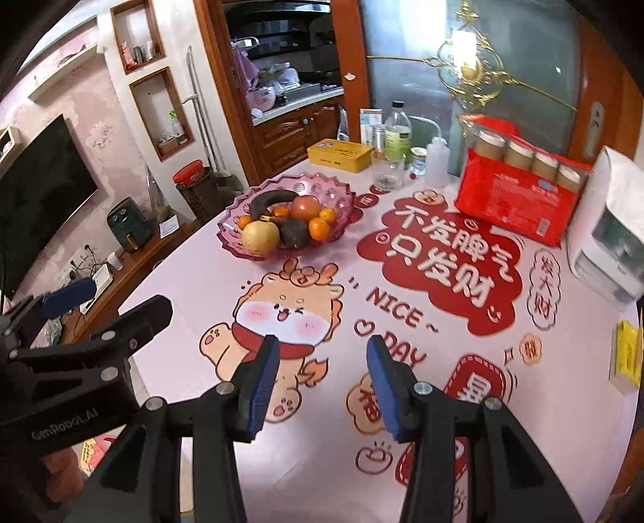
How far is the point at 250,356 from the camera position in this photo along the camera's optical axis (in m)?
0.35

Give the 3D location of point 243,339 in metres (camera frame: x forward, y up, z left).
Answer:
(0.368, -0.100, 0.126)

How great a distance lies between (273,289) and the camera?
0.42 meters

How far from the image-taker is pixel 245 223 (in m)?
0.46

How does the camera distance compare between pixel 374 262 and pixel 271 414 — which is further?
pixel 374 262

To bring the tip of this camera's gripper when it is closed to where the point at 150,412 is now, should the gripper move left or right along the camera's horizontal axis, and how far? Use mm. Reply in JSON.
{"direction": "left", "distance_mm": 62}

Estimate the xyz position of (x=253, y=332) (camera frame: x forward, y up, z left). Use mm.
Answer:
(374, -89, 110)

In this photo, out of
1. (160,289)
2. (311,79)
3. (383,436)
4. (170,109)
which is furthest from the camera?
(311,79)

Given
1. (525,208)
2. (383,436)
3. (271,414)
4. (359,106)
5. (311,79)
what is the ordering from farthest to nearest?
(311,79) > (359,106) > (525,208) > (271,414) > (383,436)

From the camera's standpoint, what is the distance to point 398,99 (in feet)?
1.84

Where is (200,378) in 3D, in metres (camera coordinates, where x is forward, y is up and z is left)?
(0.332, -0.161, 0.194)

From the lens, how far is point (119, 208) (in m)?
1.07

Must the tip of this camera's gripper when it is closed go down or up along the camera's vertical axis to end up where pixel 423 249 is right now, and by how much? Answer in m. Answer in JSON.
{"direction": "up", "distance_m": 0.089}

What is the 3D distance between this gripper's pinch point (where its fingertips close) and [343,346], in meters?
0.22

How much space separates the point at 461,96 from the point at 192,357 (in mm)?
837

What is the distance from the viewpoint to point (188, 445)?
10.27 inches

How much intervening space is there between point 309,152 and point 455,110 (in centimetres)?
45.4

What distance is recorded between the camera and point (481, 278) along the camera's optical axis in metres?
0.38

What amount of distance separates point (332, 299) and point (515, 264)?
37.4 cm

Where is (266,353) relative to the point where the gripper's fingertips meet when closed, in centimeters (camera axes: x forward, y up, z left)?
(-2.2, 0.1, 2.7)

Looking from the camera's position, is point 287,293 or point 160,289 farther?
point 160,289

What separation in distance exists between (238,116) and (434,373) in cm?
137.1

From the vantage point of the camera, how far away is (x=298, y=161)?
5.304 feet

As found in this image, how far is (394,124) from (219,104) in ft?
3.45

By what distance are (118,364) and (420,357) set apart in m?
0.34

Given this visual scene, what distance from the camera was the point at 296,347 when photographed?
35.0 centimetres
